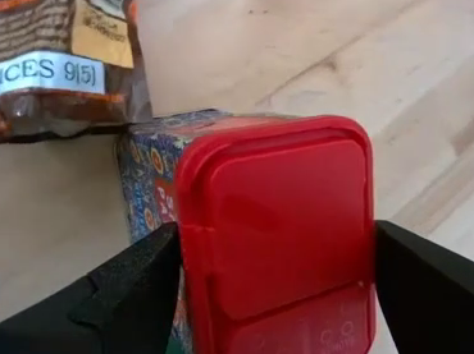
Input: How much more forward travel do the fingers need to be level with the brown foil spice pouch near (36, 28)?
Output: Around 1.5 cm
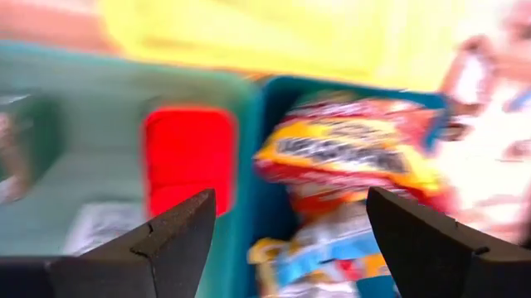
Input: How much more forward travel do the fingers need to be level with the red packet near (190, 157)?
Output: Around 3.7 cm
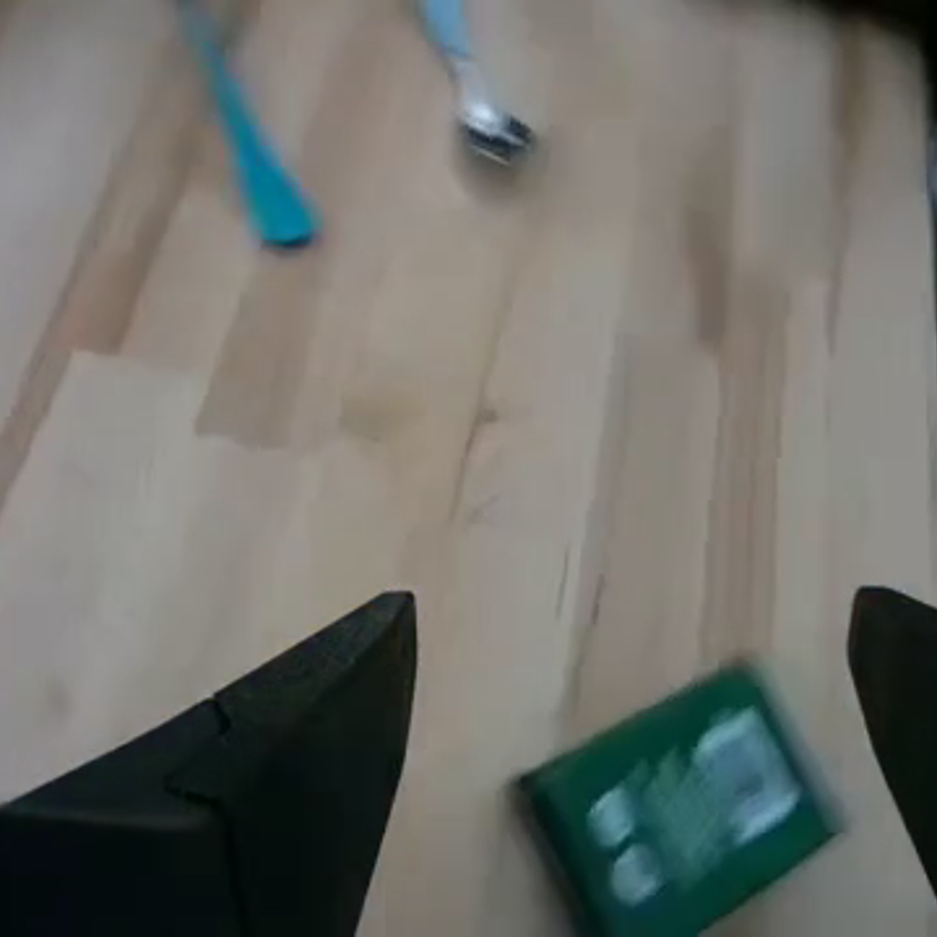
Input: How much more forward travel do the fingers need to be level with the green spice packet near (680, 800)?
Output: Around 9.3 cm
